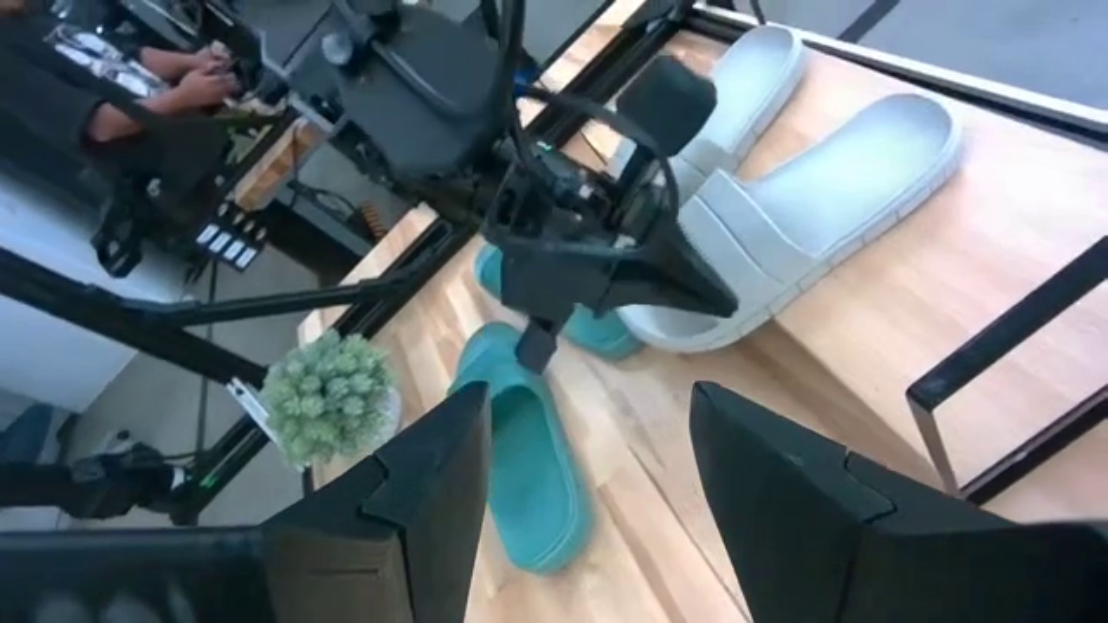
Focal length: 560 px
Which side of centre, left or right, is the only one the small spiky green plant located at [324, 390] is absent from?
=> Right
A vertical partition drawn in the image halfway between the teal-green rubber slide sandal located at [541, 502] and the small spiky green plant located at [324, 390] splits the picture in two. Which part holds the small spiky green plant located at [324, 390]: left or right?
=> Left
